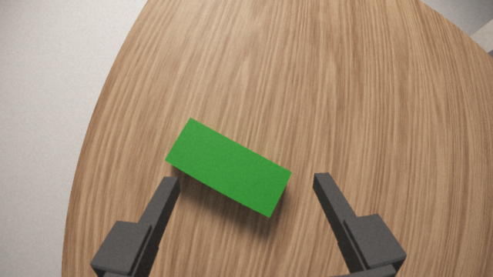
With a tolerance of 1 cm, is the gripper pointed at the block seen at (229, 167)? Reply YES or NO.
NO.

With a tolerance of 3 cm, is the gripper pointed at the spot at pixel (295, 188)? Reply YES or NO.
NO.

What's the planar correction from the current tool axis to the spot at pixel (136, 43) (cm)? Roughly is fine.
The offset is 15 cm left and 11 cm up.

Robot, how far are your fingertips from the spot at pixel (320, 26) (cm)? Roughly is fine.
Close to 27 cm.

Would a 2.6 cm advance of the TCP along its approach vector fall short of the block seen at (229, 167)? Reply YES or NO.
YES.

